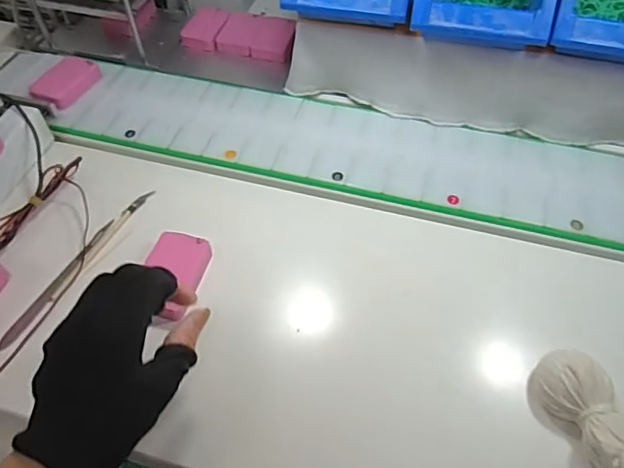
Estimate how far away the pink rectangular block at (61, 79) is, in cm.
57.9
